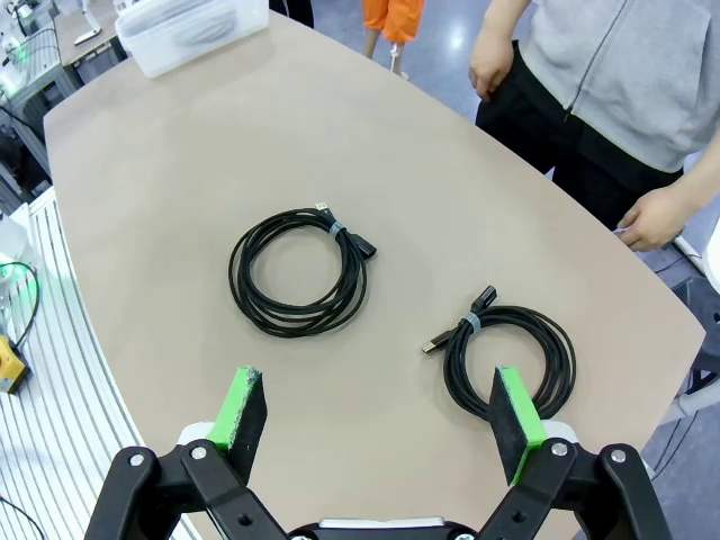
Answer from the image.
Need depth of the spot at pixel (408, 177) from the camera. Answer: 51.6 cm.
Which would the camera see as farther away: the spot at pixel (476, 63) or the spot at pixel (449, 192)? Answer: The spot at pixel (476, 63).
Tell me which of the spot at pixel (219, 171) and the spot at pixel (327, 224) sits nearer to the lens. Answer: The spot at pixel (327, 224).
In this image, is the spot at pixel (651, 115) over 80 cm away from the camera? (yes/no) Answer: No.
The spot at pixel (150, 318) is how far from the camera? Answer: 43.5 cm.
